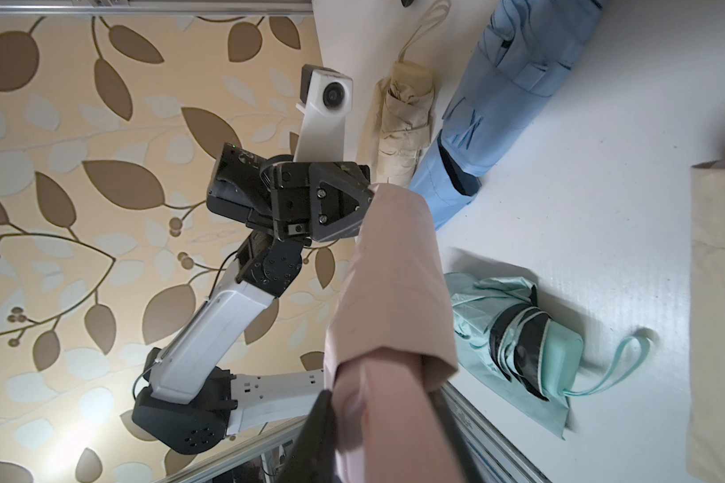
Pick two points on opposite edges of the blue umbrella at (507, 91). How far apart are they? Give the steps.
Physical size: about 6.4 cm
Opposite edges: (466, 69), (540, 109)
Apparent size = sqrt((540 - 466)^2 + (109 - 69)^2) = 84 px
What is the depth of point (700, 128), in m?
0.16
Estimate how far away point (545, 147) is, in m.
0.23
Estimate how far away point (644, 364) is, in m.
0.21
